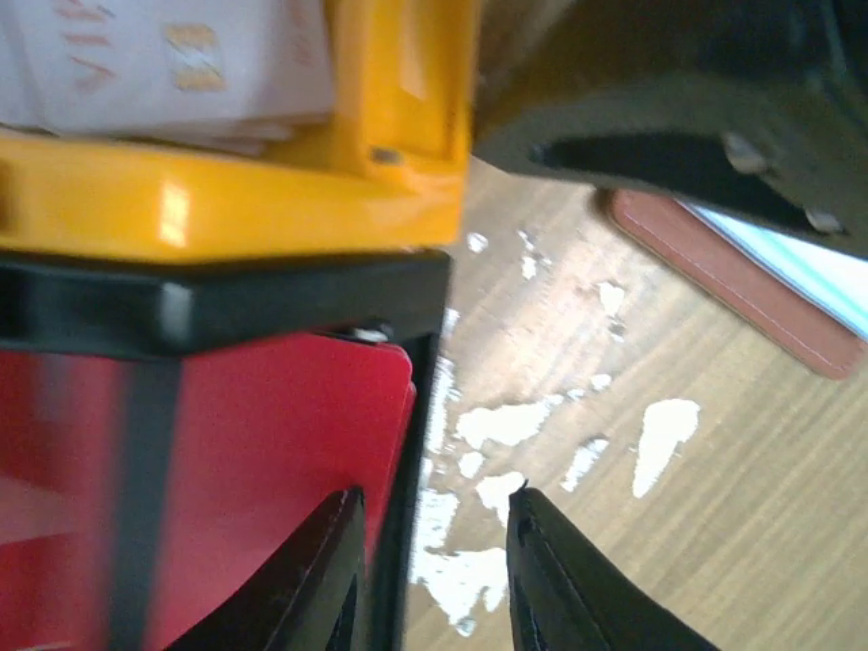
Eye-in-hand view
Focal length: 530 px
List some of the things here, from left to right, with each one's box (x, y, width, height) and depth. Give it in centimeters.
1. yellow plastic tray: [0, 0, 479, 264], 8.1 cm
2. black plastic object: [0, 252, 450, 107], 5.0 cm
3. white paper box: [11, 0, 323, 137], 9.7 cm
4. black plastic object: [475, 0, 393, 256], 4.3 cm
5. brown phone case: [610, 190, 255, 190], 16.2 cm

